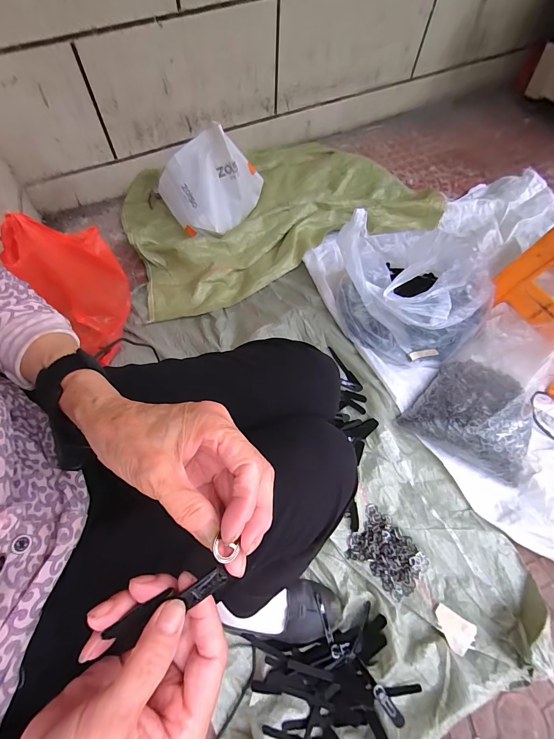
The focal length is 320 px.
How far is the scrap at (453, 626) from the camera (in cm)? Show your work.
Edges: (434, 612), (475, 639)
Actual size ≈ 8.6 cm
Apparent size = √((475 - 434)² + (639 - 612)²) = 49 px
Depth = focal length · actual size / apparent size = 320 · 8.6 / 49 = 56.2 cm
